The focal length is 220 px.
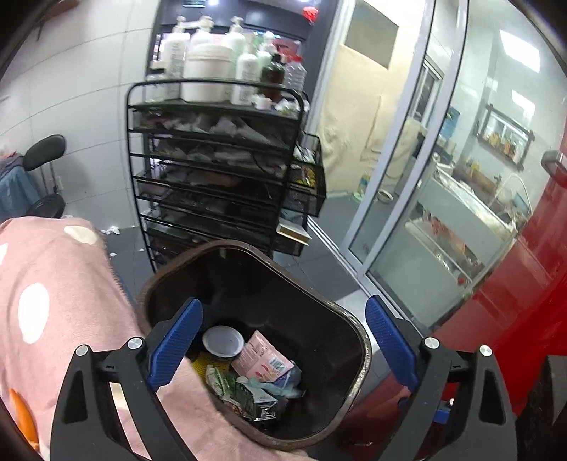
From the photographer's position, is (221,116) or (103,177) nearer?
(221,116)

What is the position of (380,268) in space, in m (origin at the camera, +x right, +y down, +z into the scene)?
(0.532, 0.169, 1.134)

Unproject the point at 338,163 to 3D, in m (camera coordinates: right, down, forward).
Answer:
(0.443, -0.615, 1.684)

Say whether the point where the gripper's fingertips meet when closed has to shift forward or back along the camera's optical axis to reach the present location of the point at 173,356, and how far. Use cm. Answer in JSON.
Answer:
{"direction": "back", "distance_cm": 5.8}

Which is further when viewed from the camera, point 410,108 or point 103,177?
point 103,177

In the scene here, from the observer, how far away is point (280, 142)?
0.457m

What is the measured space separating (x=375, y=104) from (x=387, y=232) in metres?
1.158

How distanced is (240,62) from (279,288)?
0.522m

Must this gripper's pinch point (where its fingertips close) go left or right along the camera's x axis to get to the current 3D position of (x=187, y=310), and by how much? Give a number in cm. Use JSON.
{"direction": "left", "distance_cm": 4.7}

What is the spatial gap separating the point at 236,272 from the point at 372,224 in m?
0.957

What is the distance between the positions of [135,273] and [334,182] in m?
1.644

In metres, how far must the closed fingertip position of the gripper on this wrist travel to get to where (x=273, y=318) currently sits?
0.280

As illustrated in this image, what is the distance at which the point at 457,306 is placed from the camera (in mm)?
737

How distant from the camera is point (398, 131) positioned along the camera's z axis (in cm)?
81.6

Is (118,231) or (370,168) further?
(370,168)

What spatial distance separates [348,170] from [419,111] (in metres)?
1.064

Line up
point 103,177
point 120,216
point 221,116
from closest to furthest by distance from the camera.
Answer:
point 221,116 < point 103,177 < point 120,216

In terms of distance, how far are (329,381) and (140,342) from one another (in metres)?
0.347

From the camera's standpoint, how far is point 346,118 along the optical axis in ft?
4.595

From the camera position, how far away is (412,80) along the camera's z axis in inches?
25.40

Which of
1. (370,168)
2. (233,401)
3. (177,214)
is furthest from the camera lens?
(370,168)

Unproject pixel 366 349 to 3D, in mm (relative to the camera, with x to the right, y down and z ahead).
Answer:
(107, 146, 246)

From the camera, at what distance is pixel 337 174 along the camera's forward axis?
1763 mm

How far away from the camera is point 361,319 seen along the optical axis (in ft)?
3.342

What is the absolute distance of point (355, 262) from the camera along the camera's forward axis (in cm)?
123.5

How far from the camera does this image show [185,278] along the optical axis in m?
0.309

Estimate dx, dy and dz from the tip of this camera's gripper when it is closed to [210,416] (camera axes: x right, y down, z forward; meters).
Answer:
(-0.069, 0.129, 0.011)
